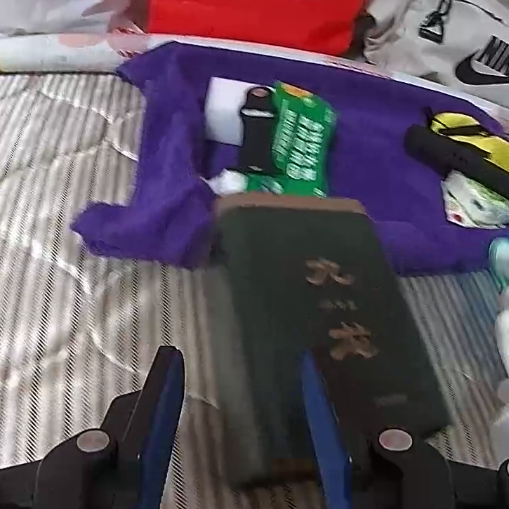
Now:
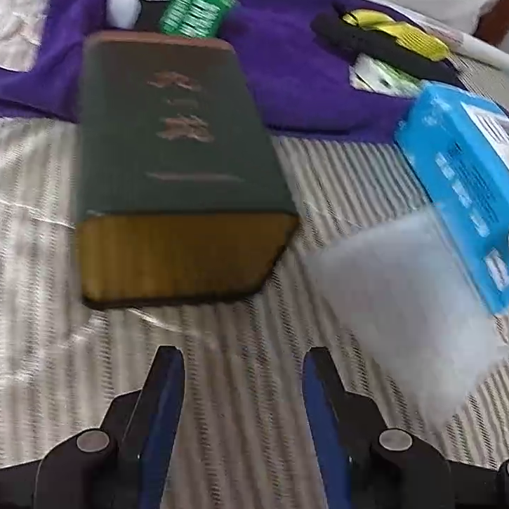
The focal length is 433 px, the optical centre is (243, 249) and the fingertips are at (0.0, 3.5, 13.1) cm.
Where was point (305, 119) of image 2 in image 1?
[416, 261]
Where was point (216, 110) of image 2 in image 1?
[374, 312]
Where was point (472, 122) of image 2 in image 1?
out of view
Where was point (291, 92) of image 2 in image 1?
[408, 240]
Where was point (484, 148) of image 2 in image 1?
out of view
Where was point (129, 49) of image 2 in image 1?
[269, 218]
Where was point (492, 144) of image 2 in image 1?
out of view
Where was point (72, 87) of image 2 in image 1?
[194, 240]
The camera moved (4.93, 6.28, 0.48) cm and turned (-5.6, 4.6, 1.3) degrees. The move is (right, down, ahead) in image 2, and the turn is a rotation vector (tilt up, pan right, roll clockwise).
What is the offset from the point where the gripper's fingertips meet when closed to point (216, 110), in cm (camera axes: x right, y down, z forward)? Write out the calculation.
In image 1: (374, 312)
Lens distortion: small
Corrected for the turn = (374, 312) rotated by (5.6, -4.6, -1.3) degrees = (337, 266)
Parallax in y = 266 - 110 = 156 px
Pixels from centre = 266 - 249 = 17 px
Depth = (focal length × move down - pixels from centre × move ahead) / parallax = (433 × 6.28 - 17 × 0.48) / 156 = (2719.24 - 8.16) / 156 = 2711.08 / 156 = 17.4 cm
Right of the camera ≈ -1.1 cm
Down from the camera ≈ -5.8 cm
From the fingertips = (right, down, depth) - fingertips = (-1.1, -5.8, 17.4) - (0.0, 3.5, 13.1) = (-1.1, -9.3, 4.3) cm
Is that point where the fingertips would close? no
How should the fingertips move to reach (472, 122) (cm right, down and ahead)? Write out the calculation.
In image 1: out of view, so can't triangulate
Estimated depth ≈ 24.9 cm
Right of the camera ≈ 15.2 cm
Down from the camera ≈ -8.4 cm
From the fingertips = (right, down, depth) - fingertips = (15.2, -8.4, 24.9) - (0.0, 3.5, 13.1) = (15.2, -11.9, 11.8) cm
Is that point where the fingertips would close? no
